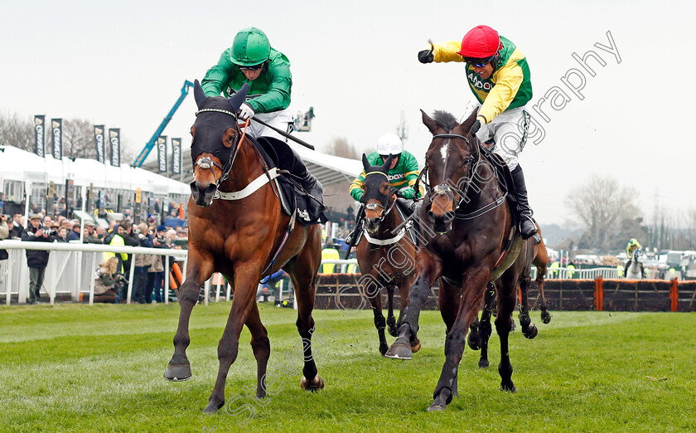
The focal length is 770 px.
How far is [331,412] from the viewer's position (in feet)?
18.9

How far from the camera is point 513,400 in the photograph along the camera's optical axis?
6.33 meters

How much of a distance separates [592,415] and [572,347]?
5.12 meters

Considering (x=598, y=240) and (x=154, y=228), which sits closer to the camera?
(x=154, y=228)

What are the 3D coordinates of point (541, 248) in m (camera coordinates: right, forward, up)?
(3.44, 13.61, -0.57)

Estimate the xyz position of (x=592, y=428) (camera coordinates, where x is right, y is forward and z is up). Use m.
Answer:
(1.64, 5.12, -1.42)

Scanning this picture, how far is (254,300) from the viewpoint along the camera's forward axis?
6117 millimetres

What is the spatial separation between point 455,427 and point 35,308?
11.8 m

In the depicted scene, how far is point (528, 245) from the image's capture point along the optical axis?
9094mm

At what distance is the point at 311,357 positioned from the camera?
6.89m

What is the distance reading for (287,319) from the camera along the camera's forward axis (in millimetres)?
15680

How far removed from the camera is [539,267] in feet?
45.2

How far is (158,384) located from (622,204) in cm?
6509

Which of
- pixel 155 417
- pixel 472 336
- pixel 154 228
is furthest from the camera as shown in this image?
pixel 154 228

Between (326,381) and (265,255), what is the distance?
84.2 inches

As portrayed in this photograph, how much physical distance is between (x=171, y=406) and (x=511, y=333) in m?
8.25

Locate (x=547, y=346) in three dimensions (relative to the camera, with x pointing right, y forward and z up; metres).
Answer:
(2.79, 10.73, -1.82)

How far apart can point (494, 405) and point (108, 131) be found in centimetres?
2889

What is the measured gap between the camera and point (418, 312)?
5770 millimetres

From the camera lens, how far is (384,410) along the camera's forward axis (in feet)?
18.9

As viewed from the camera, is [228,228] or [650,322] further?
[650,322]

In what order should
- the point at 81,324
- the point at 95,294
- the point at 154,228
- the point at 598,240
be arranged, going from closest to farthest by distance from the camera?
the point at 81,324, the point at 95,294, the point at 154,228, the point at 598,240

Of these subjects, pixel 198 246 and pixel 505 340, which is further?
pixel 505 340
